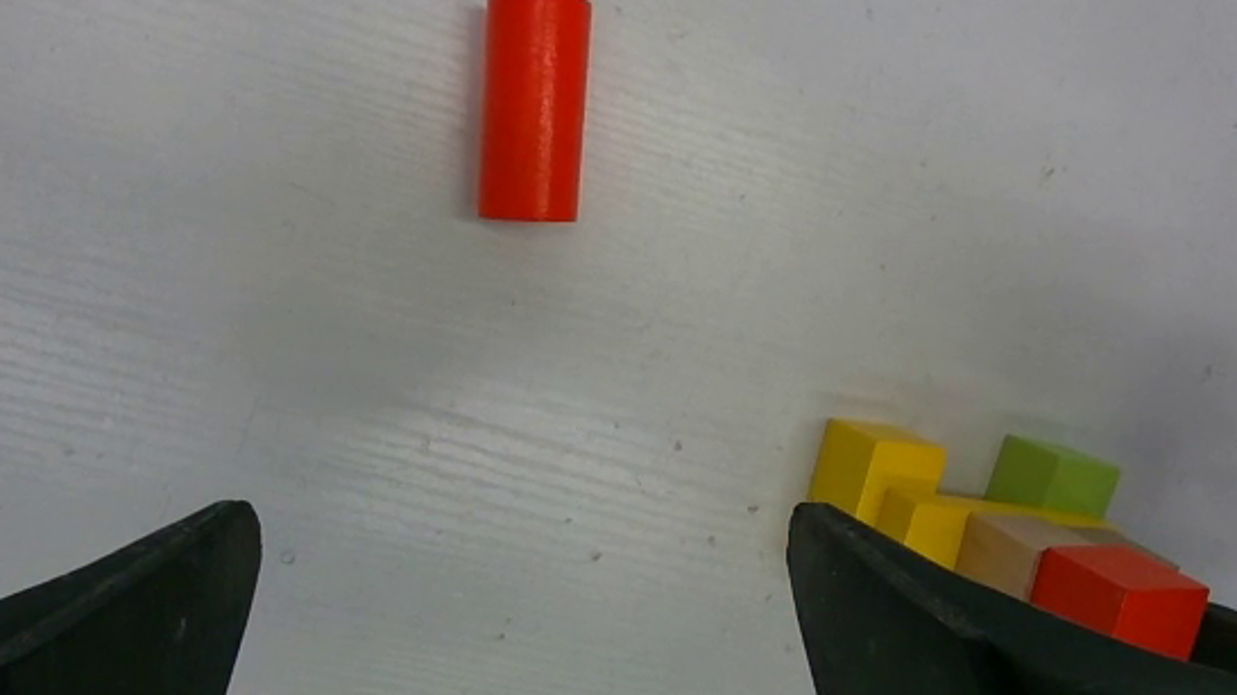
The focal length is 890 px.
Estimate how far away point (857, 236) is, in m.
0.254
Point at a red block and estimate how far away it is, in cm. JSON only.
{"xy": [1115, 591], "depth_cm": 20.2}
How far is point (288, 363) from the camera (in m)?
0.222
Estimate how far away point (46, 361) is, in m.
0.207
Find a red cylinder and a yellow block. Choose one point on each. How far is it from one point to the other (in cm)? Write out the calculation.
Red cylinder: pixel (535, 62), depth ≈ 19.9 cm
Yellow block: pixel (868, 458), depth ≈ 24.8 cm
Gap in the image plane ≈ 13.0 cm
Depth gap = 24.8 - 19.9 = 4.9 cm
Distance = sqrt(gap in the image plane^2 + depth gap^2) = sqrt(13.0^2 + 4.9^2) = 13.9 cm
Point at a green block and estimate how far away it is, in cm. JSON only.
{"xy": [1038, 474], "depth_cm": 27.1}
